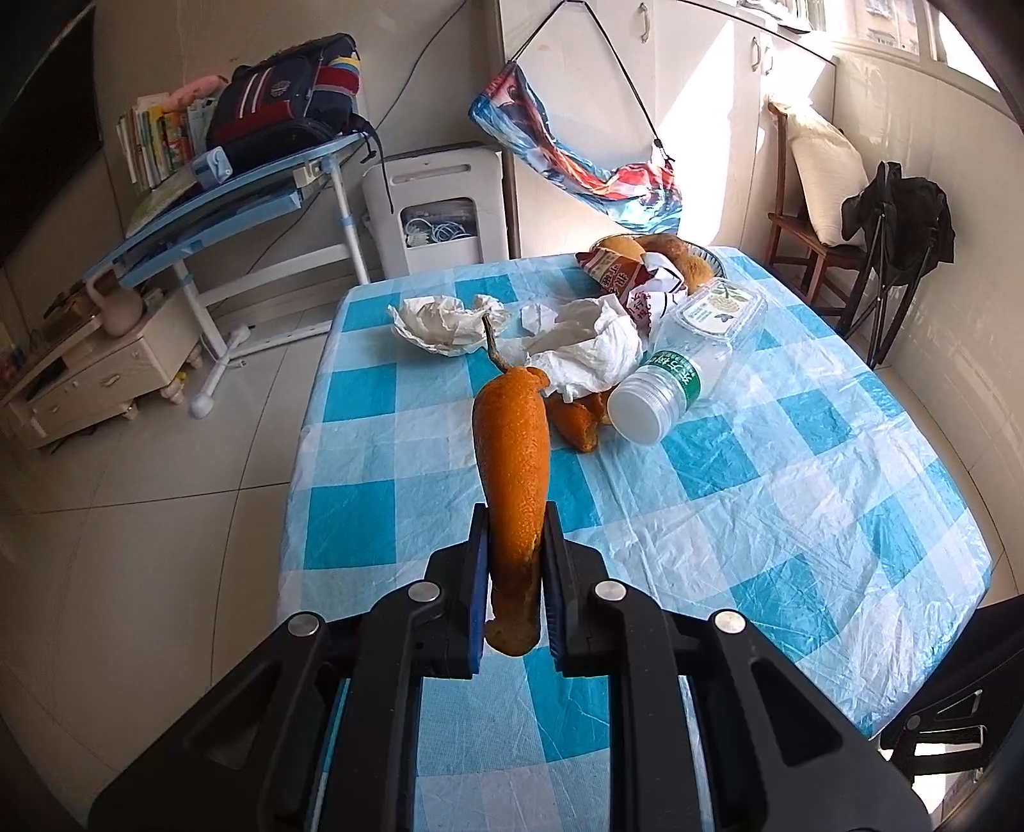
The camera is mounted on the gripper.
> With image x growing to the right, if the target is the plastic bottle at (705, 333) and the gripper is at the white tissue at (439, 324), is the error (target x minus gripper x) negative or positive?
positive
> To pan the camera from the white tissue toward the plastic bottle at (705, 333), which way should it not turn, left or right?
left
